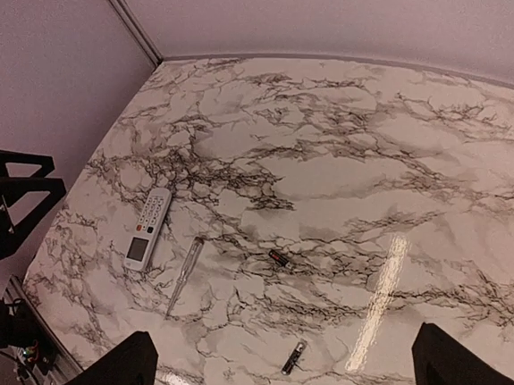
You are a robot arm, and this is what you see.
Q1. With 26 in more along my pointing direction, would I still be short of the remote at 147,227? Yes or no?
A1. No

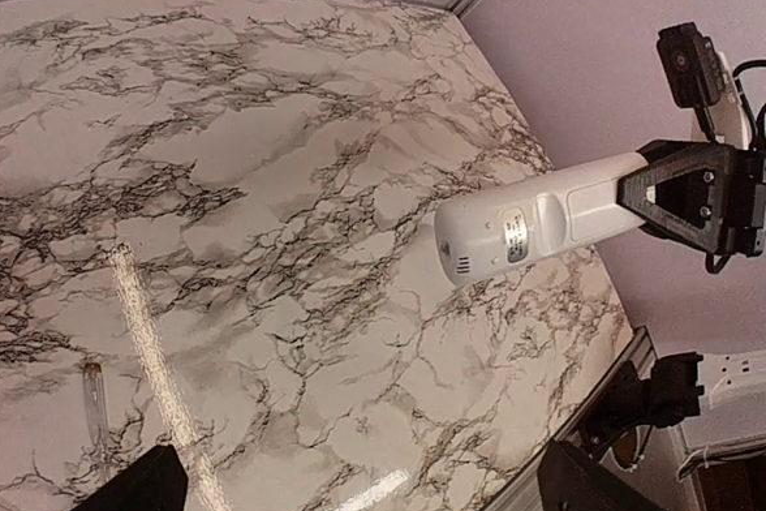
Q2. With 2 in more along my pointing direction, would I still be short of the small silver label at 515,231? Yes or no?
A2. Yes

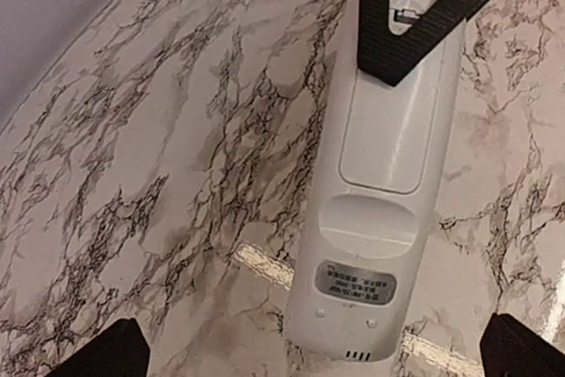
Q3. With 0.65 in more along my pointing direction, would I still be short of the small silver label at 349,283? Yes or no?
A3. Yes

